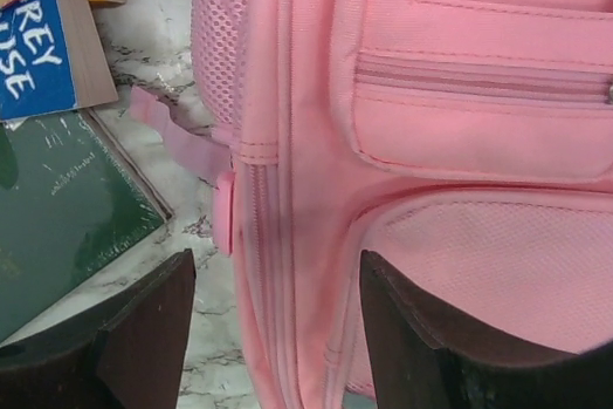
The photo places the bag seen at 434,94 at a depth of 14.9 cm.
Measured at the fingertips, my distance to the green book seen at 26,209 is 22.7 cm.
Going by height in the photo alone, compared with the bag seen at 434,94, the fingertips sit lower.
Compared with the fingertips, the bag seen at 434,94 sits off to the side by 5.2 cm to the right.
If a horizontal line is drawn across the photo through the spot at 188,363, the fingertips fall above it.
